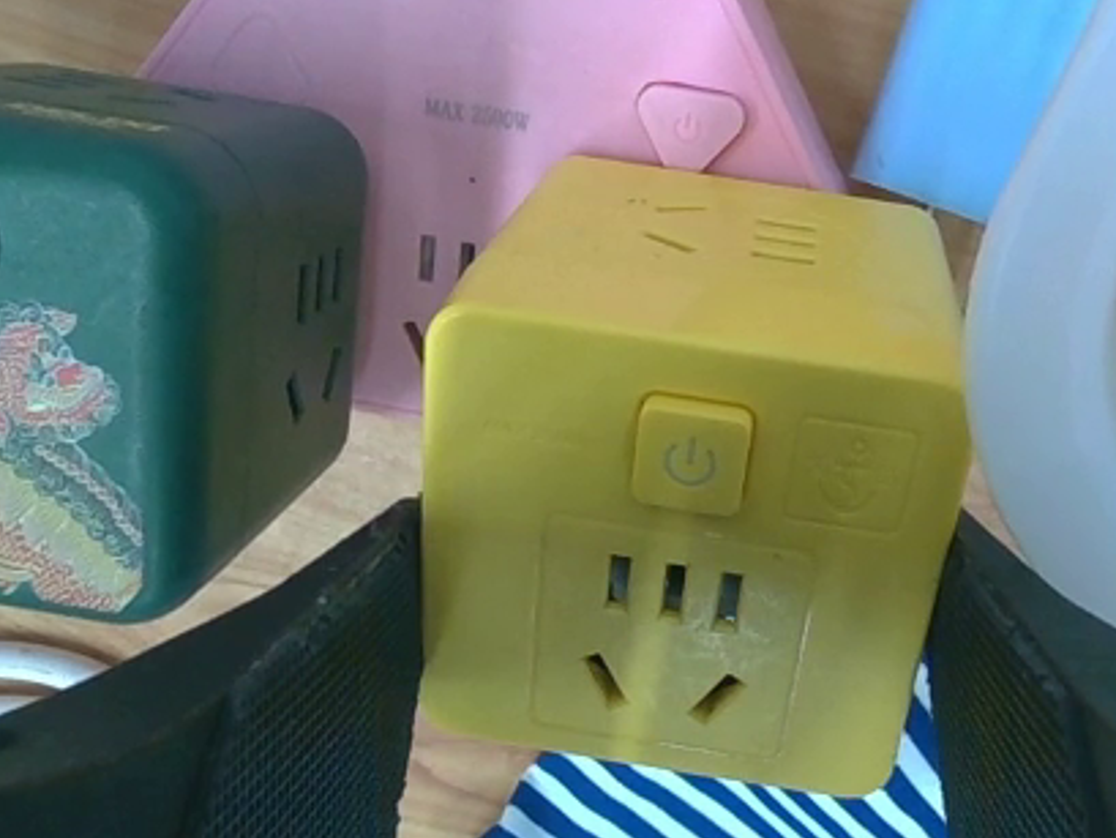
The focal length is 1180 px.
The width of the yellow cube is 0.057m.
